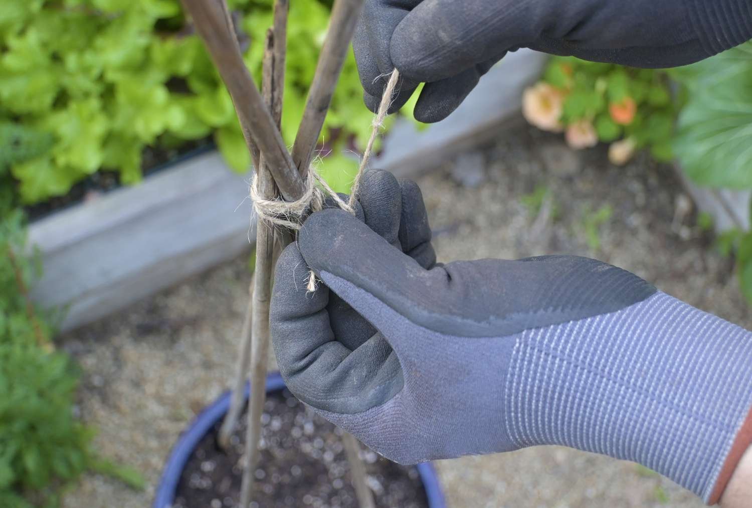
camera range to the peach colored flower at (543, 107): 1.36 metres
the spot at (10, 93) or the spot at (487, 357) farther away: the spot at (10, 93)
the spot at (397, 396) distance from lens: 0.79 metres
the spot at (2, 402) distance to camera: 1.04 metres
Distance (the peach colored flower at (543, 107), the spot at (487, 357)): 0.67 metres
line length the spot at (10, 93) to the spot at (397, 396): 0.63 metres
